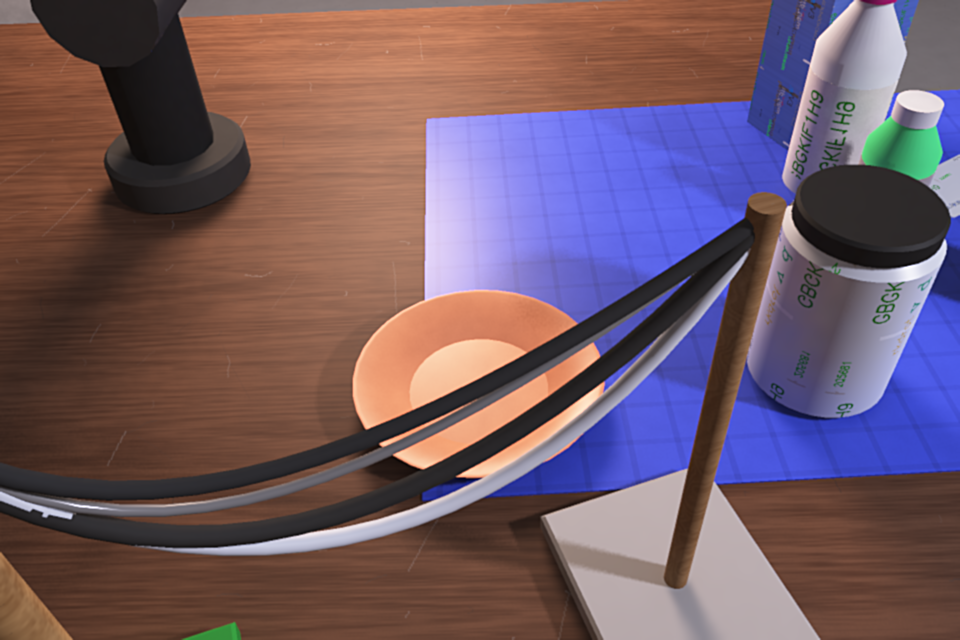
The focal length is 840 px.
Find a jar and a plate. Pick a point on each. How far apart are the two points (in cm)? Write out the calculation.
Jar: at (846, 287), depth: about 45.4 cm
Plate: at (457, 356), depth: about 57.6 cm
Offset across the image: about 21.9 cm
Depth offset = 57.6 - 45.4 = 12.2 cm
Straight-line distance = sqrt(offset across the image^2 + depth offset^2) = sqrt(21.9^2 + 12.2^2) = 25.1 cm
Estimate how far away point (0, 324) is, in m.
0.626
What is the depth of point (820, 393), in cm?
51.0
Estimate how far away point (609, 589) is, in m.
0.436
